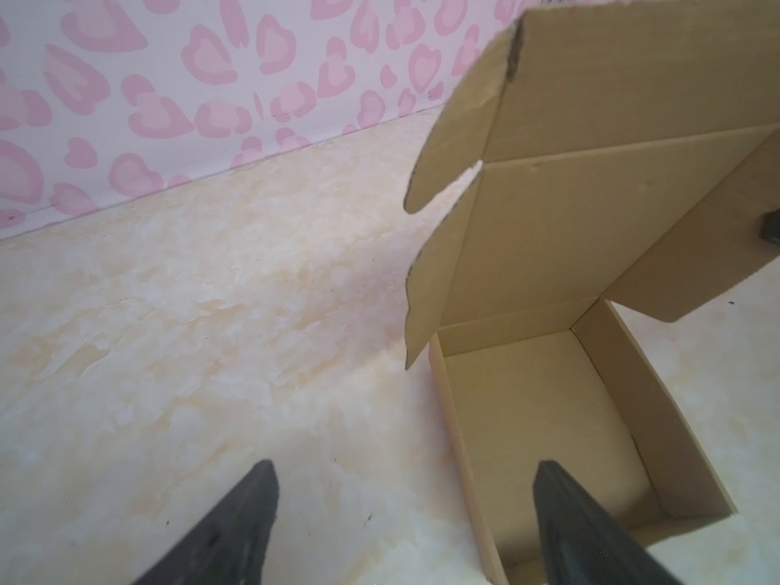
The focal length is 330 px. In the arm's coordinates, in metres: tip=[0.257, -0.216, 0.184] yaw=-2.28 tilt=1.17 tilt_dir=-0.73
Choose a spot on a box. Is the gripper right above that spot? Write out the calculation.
Box: at (546, 405)
Where the gripper would land: (396, 542)
Error right in the picture ~ 0.129 m
Error up in the picture ~ 0.091 m
Picture right, in the arm's axes = (cos(yaw), sin(yaw)) = (cos(-2.28), sin(-2.28)) = (-0.651, -0.759)
Picture up, in the arm's axes = (-sin(yaw), cos(yaw)) = (0.759, -0.651)
Move = error right * picture right + error up * picture up = 0.129 * (-0.651, -0.759) + 0.091 * (0.759, -0.651) = (-0.015, -0.157) m
Goal = tip + move = (0.257, -0.216) + (-0.015, -0.157) = (0.242, -0.373) m
Distance to move = sqrt((-0.015)**2 + (-0.157)**2) = 0.158 m
Lined up (within 0.02 m)? 0.158 >= 0.02, so no
